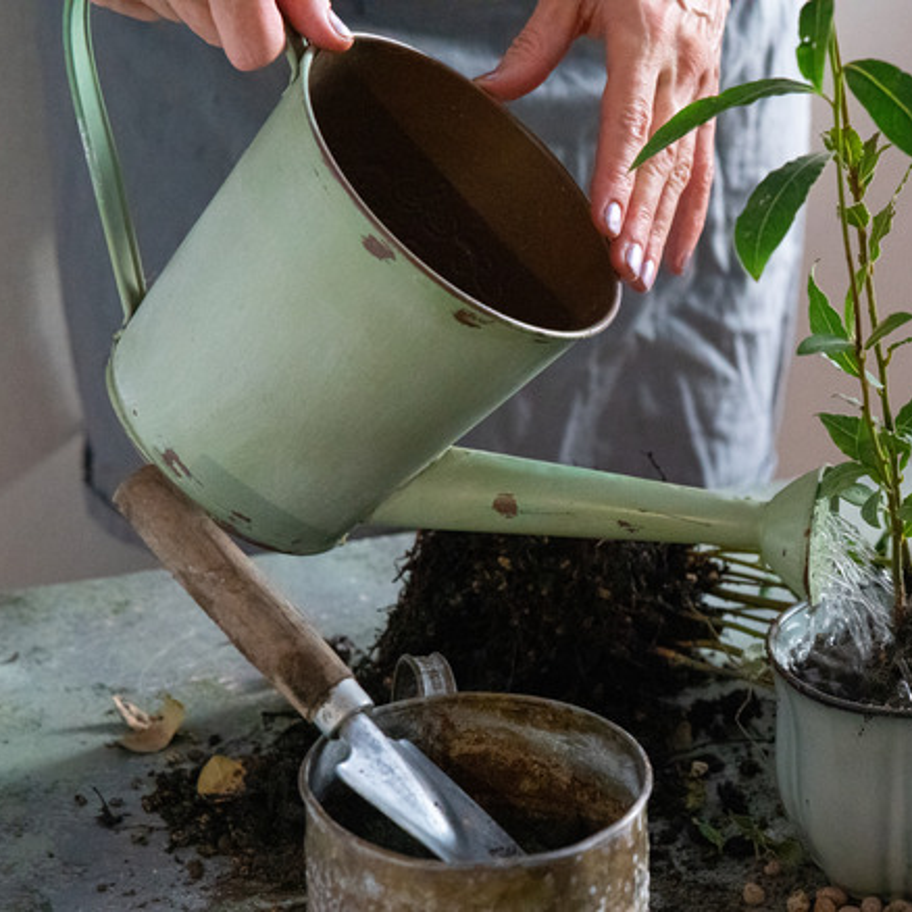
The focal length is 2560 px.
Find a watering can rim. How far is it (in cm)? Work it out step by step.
Location: (386, 232)
Edges: (290, 44), (598, 332)
Span in pixels = sqrt((598 - 290)^2 + (332 - 44)^2) = 422 px
Real span: about 17.6 cm
Depth = focal length * real span / span in pixels = 2560 * 17.6 / 422 = 106.8 cm
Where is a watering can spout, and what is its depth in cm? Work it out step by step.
Location: (606, 507)
Edges: (382, 502), (819, 532)
Span in pixels = sqrt((819 - 382)^2 + (532 - 502)^2) = 438 px
Real span: about 19.6 cm
Depth = focal length * real span / span in pixels = 2560 * 19.6 / 438 = 114.6 cm
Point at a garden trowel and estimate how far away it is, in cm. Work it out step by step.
Location: (307, 675)
Edges: (128, 479), (482, 858)
Span in pixels = sqrt((482 - 128)^2 + (858 - 479)^2) = 519 px
Real span: about 22.2 cm
Depth = focal length * real span / span in pixels = 2560 * 22.2 / 519 = 109.5 cm
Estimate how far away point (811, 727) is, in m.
1.133
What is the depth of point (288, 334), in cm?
106.4
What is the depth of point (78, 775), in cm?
124.6
